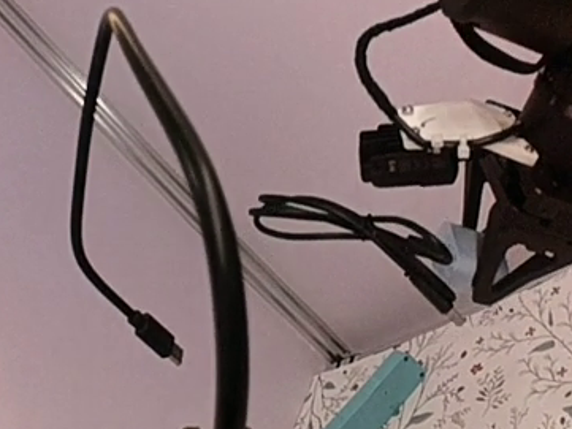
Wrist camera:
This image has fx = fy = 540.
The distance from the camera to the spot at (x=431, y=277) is 31.1cm.
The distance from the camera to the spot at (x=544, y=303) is 61.5cm.
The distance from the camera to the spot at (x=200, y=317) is 77.4cm.
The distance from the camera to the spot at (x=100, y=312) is 66.0cm.
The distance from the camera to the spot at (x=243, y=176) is 79.0cm.
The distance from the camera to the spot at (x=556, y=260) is 29.1cm.
